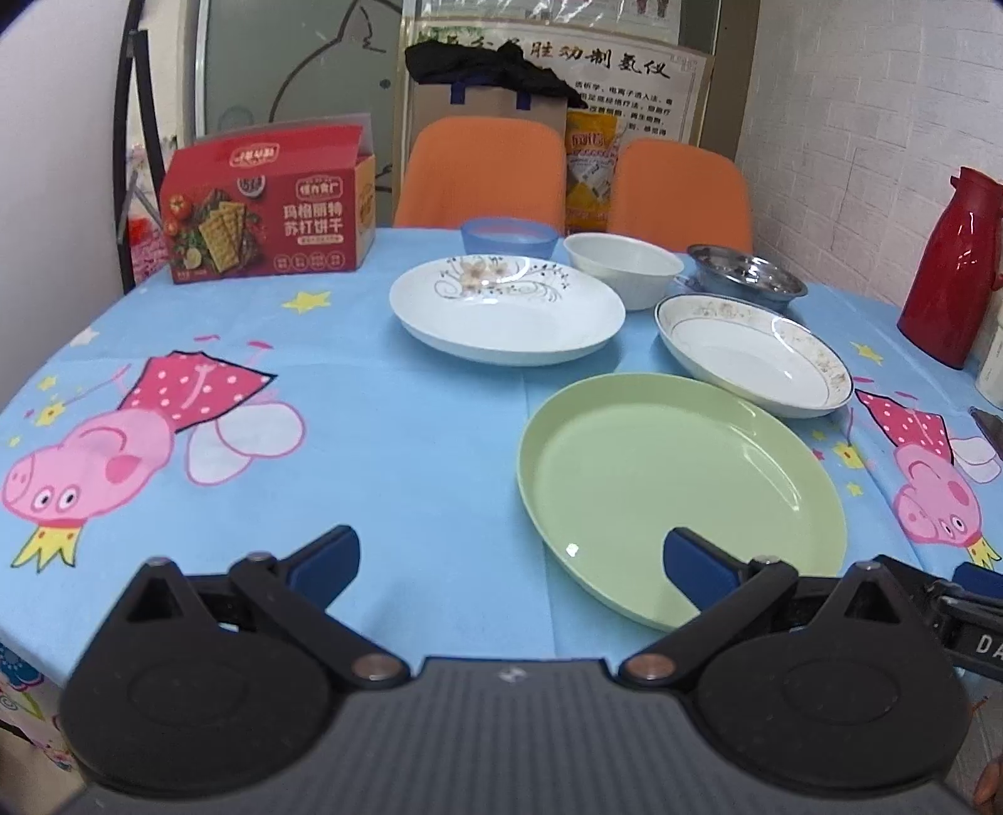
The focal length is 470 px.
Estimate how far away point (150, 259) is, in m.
1.145
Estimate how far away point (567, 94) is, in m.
1.015
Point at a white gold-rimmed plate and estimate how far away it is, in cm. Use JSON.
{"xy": [753, 355], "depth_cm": 36.6}
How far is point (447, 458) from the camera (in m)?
0.239
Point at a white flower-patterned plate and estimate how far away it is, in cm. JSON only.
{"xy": [508, 311], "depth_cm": 38.3}
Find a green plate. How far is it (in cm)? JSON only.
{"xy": [677, 489], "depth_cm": 23.3}
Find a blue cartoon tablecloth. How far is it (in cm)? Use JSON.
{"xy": [377, 439], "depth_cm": 24.4}
